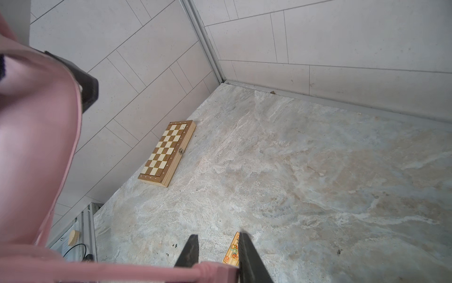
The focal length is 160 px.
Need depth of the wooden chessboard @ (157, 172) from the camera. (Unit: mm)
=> 505 mm
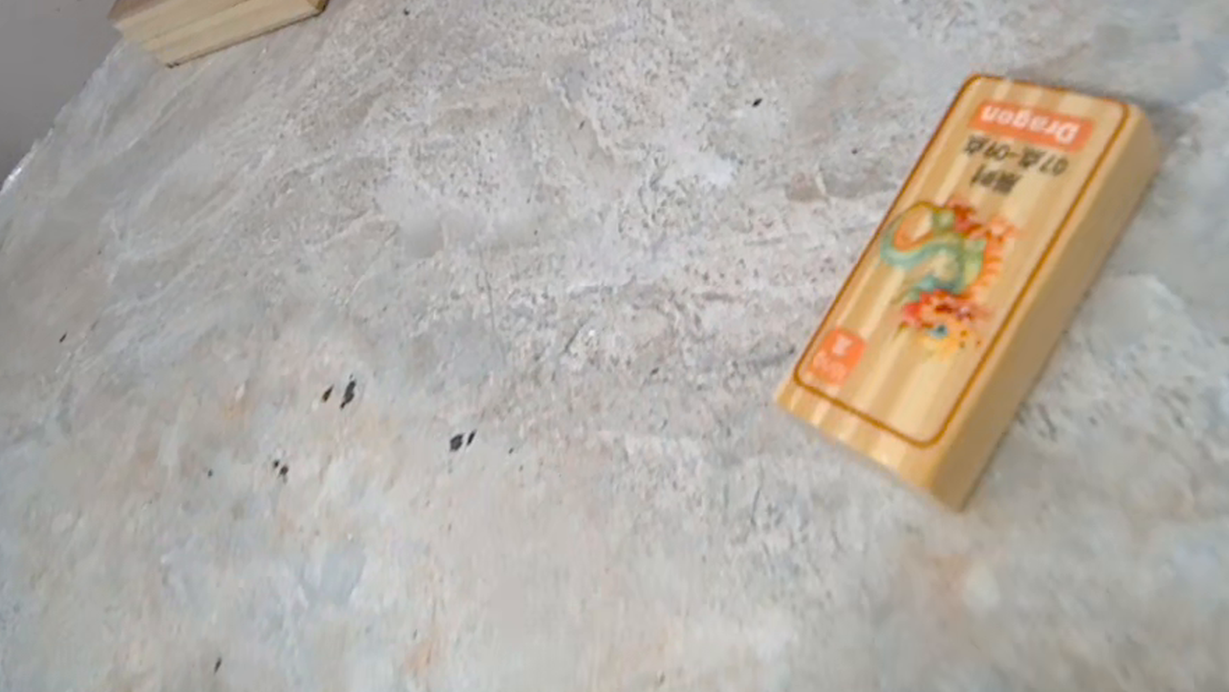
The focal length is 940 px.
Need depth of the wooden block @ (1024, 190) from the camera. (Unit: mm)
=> 137 mm
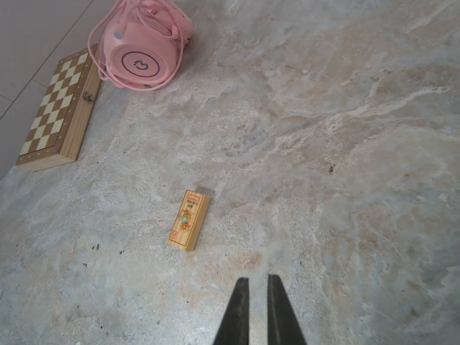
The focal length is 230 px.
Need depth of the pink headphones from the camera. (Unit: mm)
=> 320 mm
